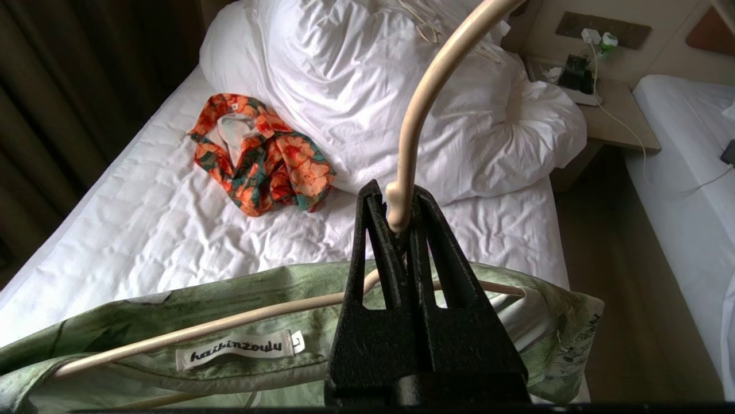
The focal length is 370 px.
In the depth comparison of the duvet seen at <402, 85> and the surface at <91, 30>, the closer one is the duvet seen at <402, 85>.
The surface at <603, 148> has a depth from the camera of 5.8 ft.
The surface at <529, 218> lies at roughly 3.2 ft from the camera.
